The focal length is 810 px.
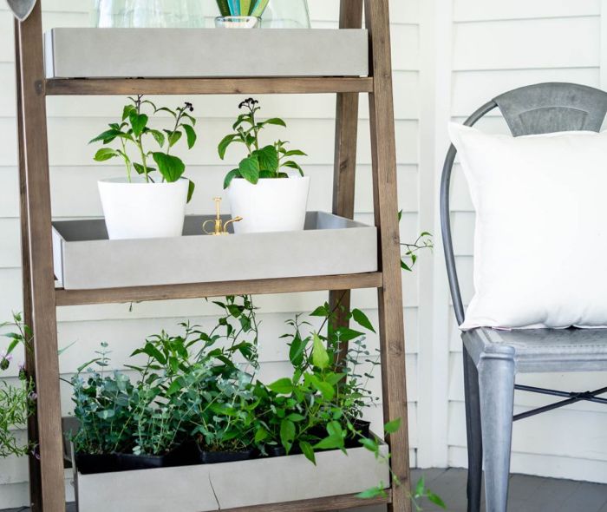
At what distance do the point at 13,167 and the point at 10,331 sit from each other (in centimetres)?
43

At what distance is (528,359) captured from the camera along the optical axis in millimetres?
1653

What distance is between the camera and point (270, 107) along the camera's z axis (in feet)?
7.51

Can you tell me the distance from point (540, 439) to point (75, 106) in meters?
1.62

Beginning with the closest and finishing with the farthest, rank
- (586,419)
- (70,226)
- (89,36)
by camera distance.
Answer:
(89,36) < (70,226) < (586,419)

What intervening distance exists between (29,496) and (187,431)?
2.12 ft

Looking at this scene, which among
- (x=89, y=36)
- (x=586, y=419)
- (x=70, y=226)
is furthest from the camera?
(x=586, y=419)

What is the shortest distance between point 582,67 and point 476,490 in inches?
46.6

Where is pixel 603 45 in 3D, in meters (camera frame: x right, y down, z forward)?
(0.82, -0.58, 2.21)

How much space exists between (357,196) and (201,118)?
50 centimetres

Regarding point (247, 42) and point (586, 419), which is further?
point (586, 419)

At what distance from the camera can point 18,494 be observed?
7.24ft

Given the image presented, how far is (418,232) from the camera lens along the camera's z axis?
2.40m

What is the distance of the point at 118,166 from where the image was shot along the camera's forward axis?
221cm

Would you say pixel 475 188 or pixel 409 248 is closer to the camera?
pixel 475 188

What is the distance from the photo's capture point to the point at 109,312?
2.22 metres

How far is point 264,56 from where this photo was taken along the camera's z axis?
1686mm

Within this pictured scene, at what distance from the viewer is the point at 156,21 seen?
1722mm

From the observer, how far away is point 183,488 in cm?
171

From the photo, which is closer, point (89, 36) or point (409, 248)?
point (89, 36)

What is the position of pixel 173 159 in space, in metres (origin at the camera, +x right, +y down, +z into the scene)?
(-0.28, -0.21, 1.77)

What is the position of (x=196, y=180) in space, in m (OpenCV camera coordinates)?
(-0.30, -0.21, 2.25)

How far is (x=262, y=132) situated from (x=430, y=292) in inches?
27.0
